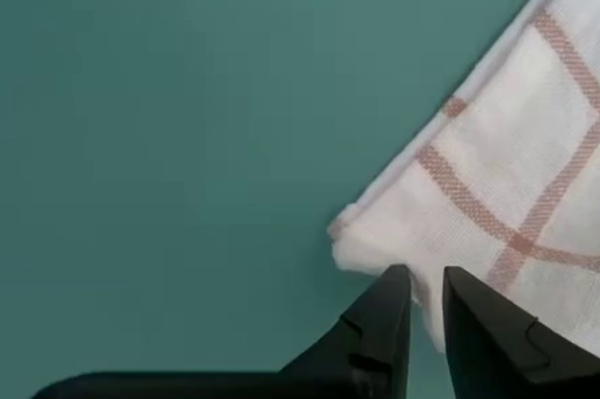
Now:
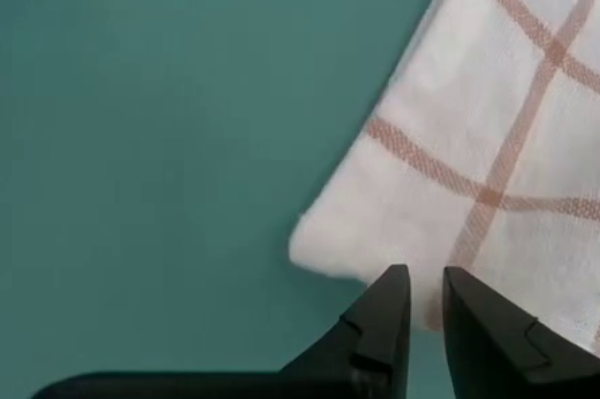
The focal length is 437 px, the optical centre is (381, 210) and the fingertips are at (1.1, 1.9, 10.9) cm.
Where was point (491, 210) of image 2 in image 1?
[521, 256]
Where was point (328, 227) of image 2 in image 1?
[366, 242]
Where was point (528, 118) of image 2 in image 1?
[571, 175]
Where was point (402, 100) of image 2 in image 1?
[457, 136]
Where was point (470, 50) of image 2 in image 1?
[530, 100]
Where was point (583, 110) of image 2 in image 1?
out of view
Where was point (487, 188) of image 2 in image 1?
[520, 235]
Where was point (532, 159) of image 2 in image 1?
[568, 214]
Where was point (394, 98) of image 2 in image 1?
[450, 133]
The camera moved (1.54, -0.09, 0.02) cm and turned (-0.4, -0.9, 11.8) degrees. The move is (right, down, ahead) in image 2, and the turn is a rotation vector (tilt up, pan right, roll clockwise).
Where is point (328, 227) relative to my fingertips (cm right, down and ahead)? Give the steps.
Match in image 1: (366, 242)
Lens distortion: small
Without the rotation = (366, 242) rotated by (0.4, 0.9, -11.8) degrees = (379, 241)
Disparity in x = 379 - 328 = 51 px
Pixels from centre = 379 - 381 = -2 px
Depth = (focal length × move right - pixels from centre × move ahead) / disparity = (437 × 1.54 - (-2) × 0.02) / 51 = (672.98 - (-0.04)) / 51 = 673.02 / 51 = 13.2 cm
Right of the camera = (x - centre x) × depth / focal length = (328 - 381) × 13.2 / 437 = -1.6 cm
Down from the camera = (y - centre y) × depth / focal length = (227 - 210) × 13.2 / 437 = 0.5 cm
Offset = (right, down, depth) - fingertips = (-1.6, 0.5, 13.2) - (1.1, 1.9, 10.9) = (-2.7, -1.4, 2.3) cm
Between the fingers? no
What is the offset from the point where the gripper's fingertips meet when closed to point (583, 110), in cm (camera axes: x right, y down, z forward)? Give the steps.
Match in image 1: out of view, so can't triangulate
Estimated depth ≈ 13.4 cm
Right of the camera = (x - centre x) × depth / focal length = (583 - 381) × 13.4 / 437 = 6.2 cm
Down from the camera = (y - centre y) × depth / focal length = (110 - 210) × 13.4 / 437 = -3.1 cm
Offset = (right, down, depth) - fingertips = (6.2, -3.1, 13.4) - (1.1, 1.9, 10.9) = (5.1, -5.0, 2.5) cm
Between the fingers? no
